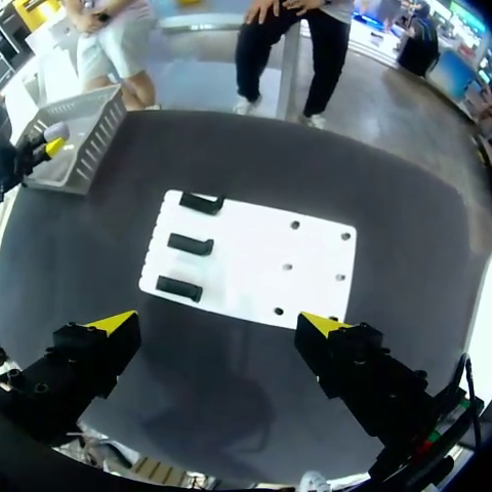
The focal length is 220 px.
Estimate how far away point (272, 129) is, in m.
0.342
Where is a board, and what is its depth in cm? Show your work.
Location: (261, 261)
Edges: (238, 317), (262, 206)
Apparent size = sqrt((262 - 238)^2 + (317 - 206)^2) = 114 px
Actual size ≈ 15.8 cm
Distance from the camera = focal length * actual size / apparent size = 220 * 15.8 / 114 = 30.5 cm
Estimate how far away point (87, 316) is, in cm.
28.9
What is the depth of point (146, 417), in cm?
24.6
